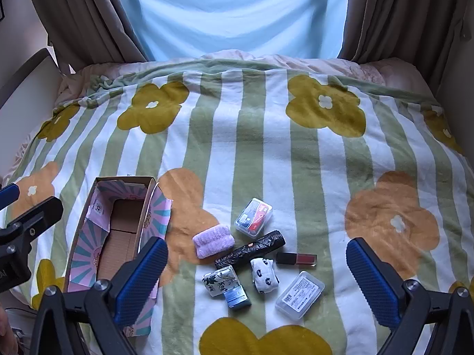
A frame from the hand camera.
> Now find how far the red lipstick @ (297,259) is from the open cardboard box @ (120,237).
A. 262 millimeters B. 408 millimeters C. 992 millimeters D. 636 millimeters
B. 408 millimeters
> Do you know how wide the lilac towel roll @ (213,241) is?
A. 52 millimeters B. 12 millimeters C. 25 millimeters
A. 52 millimeters
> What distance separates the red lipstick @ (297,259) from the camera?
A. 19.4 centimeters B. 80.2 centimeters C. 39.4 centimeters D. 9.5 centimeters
C. 39.4 centimeters
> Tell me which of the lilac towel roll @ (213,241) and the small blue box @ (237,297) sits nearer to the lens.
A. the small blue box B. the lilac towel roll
A. the small blue box
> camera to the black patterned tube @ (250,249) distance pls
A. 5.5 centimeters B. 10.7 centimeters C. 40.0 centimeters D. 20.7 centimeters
C. 40.0 centimeters
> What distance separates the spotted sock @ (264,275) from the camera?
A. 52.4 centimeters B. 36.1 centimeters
B. 36.1 centimeters
